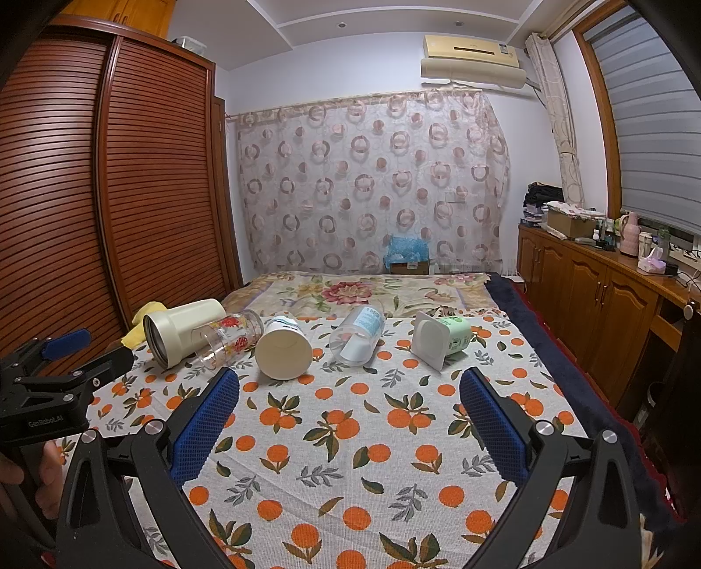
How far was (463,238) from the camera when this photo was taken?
6.694 ft

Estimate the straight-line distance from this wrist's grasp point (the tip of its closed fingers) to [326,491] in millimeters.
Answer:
136

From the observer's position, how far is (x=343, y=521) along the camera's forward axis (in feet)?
0.49

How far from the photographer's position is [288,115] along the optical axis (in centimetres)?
191.9

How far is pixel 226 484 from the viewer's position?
0.586 feet

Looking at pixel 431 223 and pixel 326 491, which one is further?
pixel 431 223

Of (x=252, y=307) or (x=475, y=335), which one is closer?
(x=475, y=335)

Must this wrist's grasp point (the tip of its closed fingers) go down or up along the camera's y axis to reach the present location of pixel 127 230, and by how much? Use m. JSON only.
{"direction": "up", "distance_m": 0.282}

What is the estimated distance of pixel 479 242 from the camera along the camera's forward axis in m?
2.01

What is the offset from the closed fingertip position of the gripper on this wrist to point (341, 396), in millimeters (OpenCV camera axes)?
(-10, 80, 166)

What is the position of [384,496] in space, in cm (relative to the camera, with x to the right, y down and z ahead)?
(2.9, 16.1, 17.1)

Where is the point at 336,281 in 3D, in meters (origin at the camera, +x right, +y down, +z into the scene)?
(-0.071, -0.077, 1.528)

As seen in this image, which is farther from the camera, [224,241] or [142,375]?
[224,241]

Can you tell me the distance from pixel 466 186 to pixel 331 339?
2.05 m

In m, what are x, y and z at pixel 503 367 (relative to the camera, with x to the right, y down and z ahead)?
(0.204, 0.095, 0.305)

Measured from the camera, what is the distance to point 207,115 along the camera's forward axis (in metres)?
1.09

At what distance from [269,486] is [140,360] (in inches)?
14.24

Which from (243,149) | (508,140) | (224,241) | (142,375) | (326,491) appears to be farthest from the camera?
(243,149)

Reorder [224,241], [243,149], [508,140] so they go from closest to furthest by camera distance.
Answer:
[224,241] < [508,140] < [243,149]

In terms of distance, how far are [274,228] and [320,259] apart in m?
0.51

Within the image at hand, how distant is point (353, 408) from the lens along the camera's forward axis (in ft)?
0.90

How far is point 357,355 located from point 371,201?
6.415 ft

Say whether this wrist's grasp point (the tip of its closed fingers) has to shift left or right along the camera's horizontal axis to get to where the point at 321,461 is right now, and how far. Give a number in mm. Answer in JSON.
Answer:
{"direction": "left", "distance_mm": 25}

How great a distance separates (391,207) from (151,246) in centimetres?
175.3

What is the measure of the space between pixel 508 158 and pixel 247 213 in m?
2.35

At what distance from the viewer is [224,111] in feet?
6.31

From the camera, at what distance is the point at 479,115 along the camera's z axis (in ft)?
5.39
